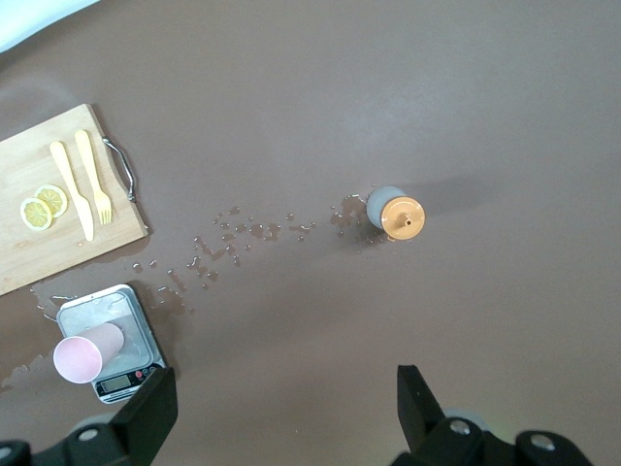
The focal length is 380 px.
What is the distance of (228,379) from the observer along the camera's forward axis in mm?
691

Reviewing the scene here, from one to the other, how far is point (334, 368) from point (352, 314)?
0.11 m

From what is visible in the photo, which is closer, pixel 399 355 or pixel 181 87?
pixel 181 87

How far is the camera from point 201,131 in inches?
24.58

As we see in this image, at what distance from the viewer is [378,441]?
2.251ft

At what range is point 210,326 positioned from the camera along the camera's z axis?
67.7cm

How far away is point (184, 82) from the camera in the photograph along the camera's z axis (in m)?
0.61

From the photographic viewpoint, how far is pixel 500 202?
1.978 feet

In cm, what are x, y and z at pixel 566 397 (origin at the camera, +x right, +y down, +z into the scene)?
(43.9, 28.2, 64.4)

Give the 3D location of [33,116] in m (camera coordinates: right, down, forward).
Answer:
(-0.480, -0.204, 0.639)

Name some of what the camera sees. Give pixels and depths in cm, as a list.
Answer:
- table (285, 404): 69.0 cm

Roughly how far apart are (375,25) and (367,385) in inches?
23.68

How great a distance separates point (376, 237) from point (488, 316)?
0.23m

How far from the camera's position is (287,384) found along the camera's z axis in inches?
26.89

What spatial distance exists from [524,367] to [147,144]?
2.465ft

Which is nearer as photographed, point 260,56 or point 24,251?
point 260,56

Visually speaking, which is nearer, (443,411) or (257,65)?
(257,65)

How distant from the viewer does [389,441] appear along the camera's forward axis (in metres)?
0.68
